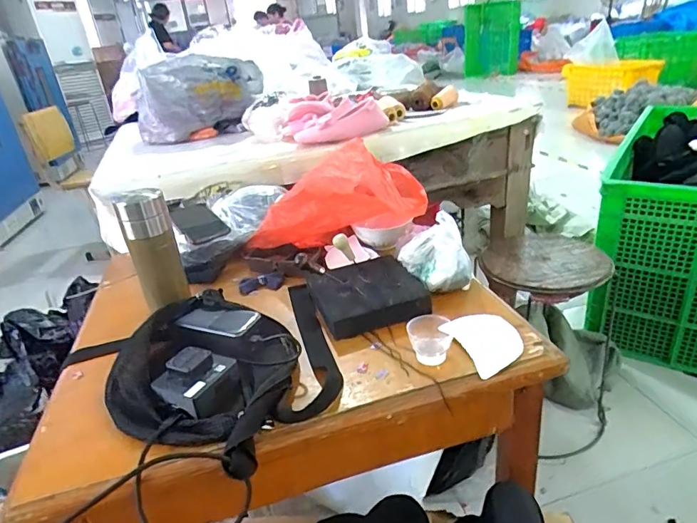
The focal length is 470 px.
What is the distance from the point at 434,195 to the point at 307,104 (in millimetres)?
387

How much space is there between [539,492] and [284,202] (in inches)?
32.70

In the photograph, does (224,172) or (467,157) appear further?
(467,157)

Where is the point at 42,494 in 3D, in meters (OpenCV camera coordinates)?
(-0.304, 0.231, 0.464)

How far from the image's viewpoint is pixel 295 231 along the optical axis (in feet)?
2.728

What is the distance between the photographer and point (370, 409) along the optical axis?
1.717 ft

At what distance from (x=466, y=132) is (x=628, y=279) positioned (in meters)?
0.622

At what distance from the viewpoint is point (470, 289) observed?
2.333ft

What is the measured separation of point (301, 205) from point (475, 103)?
718mm

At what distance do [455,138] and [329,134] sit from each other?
12.61 inches

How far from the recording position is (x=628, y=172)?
1479 mm

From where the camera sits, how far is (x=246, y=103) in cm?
126.6

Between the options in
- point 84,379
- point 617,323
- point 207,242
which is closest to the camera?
point 84,379

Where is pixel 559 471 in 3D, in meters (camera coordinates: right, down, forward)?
(0.479, 0.476, 1.058)

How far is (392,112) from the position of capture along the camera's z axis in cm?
112.8

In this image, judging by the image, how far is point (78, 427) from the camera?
53.7cm

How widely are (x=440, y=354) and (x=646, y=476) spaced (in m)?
0.812

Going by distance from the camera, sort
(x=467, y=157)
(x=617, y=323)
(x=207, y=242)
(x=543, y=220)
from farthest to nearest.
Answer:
(x=543, y=220), (x=617, y=323), (x=467, y=157), (x=207, y=242)

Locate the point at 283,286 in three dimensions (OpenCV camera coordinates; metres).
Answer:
(-0.108, 0.042, 0.771)

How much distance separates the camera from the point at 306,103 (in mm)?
1085

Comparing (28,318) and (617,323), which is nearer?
(617,323)

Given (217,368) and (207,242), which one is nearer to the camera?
(217,368)

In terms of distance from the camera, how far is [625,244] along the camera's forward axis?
124.2cm
